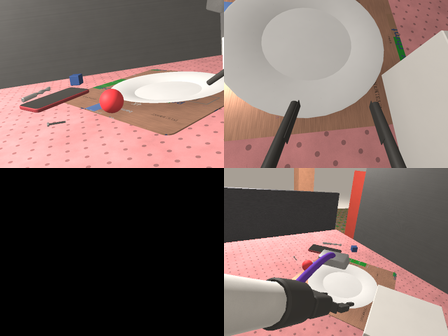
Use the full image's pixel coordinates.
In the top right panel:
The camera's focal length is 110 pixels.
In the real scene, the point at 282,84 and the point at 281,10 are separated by 13.1cm, point to point.
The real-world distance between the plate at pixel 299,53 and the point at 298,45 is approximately 1.3cm.
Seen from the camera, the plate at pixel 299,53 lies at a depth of 16.7cm.
